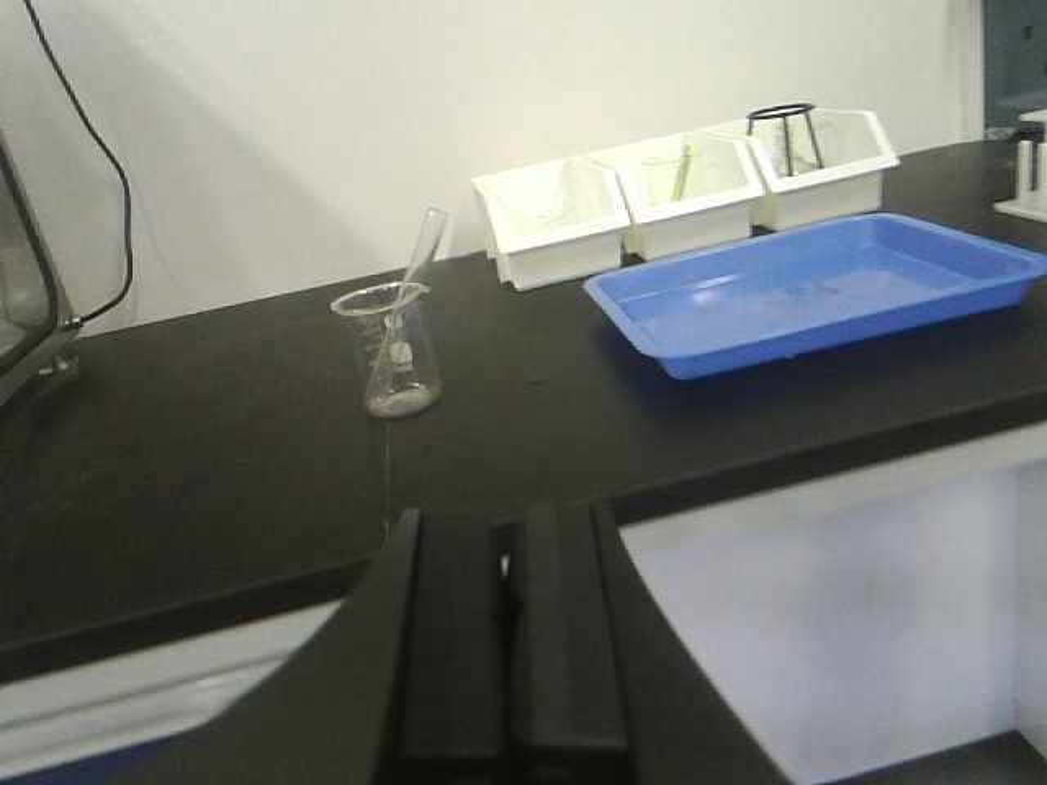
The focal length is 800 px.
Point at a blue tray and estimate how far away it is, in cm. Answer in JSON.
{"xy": [838, 282], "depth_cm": 75.0}
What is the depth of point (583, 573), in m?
0.099
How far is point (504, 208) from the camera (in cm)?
110.1
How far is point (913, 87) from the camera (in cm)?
118.3
